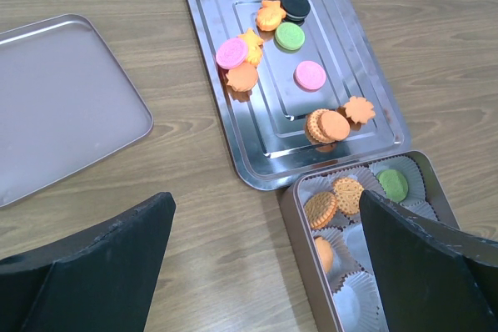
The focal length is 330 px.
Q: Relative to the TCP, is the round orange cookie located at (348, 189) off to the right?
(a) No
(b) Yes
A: b
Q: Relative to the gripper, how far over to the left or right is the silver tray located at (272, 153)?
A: 0.007 metres to the right.
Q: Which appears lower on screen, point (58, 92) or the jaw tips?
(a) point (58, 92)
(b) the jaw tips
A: b
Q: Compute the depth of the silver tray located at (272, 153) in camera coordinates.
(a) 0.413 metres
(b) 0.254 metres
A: a
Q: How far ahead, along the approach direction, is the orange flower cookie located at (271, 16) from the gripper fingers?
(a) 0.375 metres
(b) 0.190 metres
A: a
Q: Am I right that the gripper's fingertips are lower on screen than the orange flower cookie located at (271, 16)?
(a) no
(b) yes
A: b
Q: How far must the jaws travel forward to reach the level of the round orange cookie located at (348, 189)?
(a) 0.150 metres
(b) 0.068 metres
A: a
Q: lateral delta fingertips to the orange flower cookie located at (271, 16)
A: 0.006 metres to the right.
